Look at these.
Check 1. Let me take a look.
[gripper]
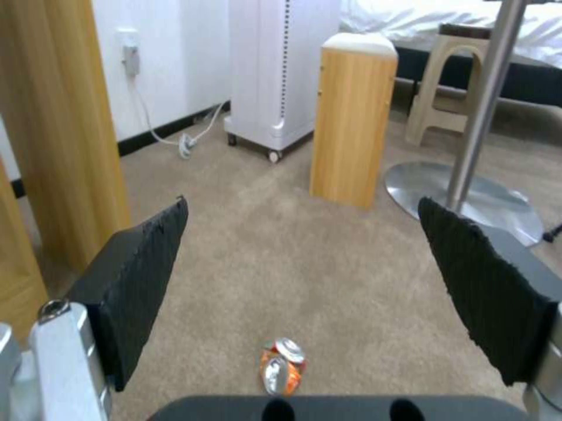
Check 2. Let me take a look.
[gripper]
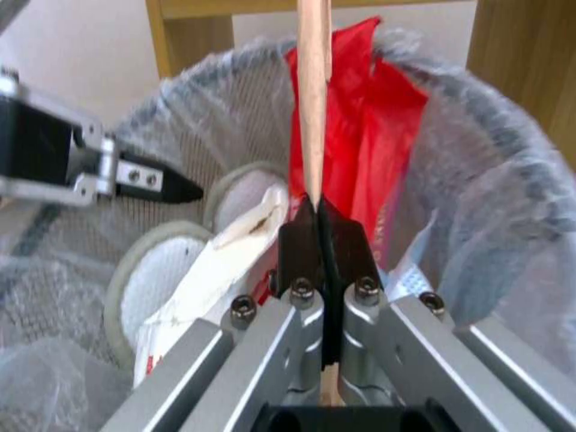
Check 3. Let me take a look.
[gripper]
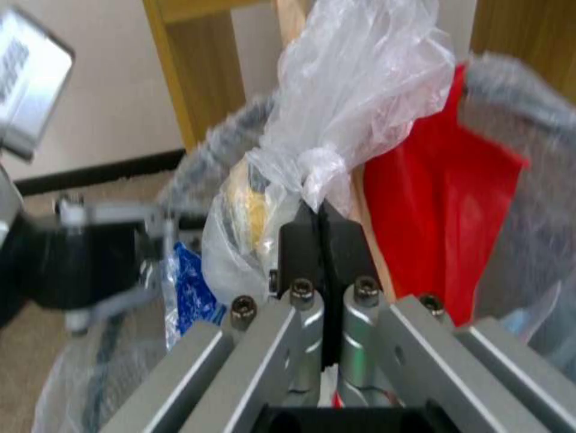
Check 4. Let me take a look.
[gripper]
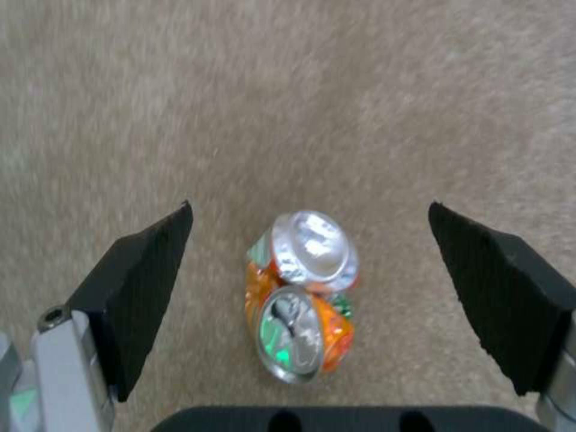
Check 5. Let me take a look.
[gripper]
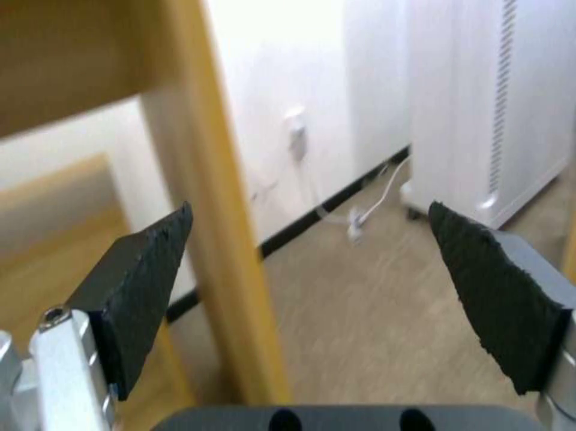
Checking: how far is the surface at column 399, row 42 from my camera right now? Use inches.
53.5 in.
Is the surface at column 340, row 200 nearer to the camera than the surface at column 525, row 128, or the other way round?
The surface at column 525, row 128.
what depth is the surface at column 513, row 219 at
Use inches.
38.3 in.
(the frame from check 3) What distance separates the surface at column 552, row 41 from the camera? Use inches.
18.9 in.
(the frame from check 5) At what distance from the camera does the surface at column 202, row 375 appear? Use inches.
32.5 in.
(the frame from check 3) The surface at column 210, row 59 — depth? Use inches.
15.4 in.
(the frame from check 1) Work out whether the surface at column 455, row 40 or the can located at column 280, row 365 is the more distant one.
The surface at column 455, row 40.
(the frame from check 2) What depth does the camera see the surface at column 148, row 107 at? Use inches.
6.4 in.
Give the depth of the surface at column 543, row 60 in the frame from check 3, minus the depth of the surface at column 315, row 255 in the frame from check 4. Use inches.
12.2 in.
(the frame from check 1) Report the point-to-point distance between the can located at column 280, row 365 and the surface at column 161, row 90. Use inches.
46.9 in.
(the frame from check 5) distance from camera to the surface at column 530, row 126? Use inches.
33.8 in.
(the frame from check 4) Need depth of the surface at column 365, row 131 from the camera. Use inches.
10.4 in.
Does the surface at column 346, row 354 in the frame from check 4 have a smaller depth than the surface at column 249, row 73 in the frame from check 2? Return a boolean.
False
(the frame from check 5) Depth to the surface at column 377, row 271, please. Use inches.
37.8 in.
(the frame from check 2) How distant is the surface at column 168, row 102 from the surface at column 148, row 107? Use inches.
0.4 in.
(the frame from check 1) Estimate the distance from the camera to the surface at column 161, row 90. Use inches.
53.1 in.
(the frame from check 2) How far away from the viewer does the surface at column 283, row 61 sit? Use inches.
7.0 in.
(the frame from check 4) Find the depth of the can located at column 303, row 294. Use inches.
7.2 in.
